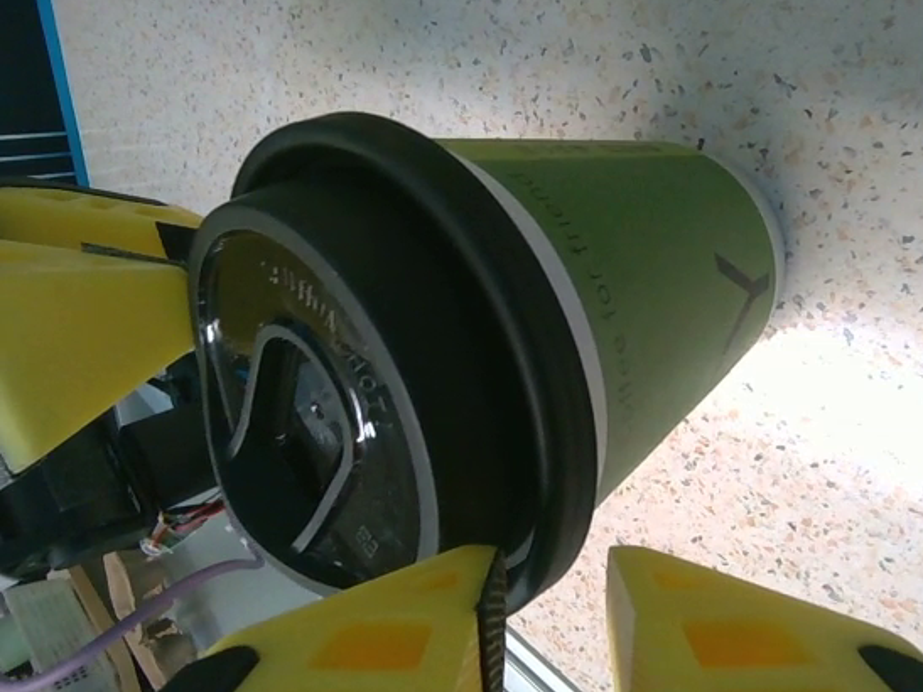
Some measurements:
(1) Am I, at my fingertips, closer than 3.6 cm to the lidded cup @ (642, 257)? (Y/N)
Solution: N
